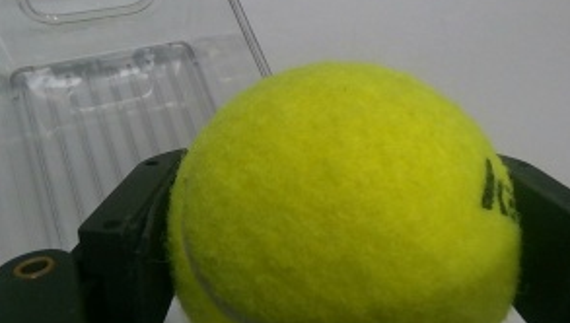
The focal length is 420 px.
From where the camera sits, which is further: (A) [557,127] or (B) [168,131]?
(A) [557,127]

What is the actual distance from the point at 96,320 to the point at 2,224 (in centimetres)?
15.0

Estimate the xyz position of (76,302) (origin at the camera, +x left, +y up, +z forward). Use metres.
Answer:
(0.030, -0.020, 0.060)

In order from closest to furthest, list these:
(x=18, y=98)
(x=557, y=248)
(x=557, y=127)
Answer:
(x=557, y=248) < (x=18, y=98) < (x=557, y=127)

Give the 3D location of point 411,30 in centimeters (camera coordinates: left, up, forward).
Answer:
(-8.7, 9.0, 29.2)

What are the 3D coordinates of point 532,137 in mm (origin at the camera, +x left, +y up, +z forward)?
(-163, 16, 277)

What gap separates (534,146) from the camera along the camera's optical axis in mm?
274

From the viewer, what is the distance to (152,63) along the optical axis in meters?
0.236

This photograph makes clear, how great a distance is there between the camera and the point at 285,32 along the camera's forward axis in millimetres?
267

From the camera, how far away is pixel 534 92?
0.295m

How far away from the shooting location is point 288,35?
0.266 meters

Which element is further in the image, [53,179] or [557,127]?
[557,127]

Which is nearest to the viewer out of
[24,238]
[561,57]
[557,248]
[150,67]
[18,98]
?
[557,248]

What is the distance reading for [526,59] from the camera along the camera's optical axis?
306 millimetres

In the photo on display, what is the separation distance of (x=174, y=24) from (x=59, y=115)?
0.083 m

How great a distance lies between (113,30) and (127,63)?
0.80 inches

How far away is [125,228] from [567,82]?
1.110ft

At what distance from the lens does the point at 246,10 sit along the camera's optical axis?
26.6 centimetres

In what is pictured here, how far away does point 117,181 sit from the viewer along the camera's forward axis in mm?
205

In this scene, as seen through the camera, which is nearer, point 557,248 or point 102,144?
point 557,248

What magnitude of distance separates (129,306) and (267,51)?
8.23 inches

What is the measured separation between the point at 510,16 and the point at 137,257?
342 millimetres

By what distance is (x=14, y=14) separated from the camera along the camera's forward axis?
19.1cm
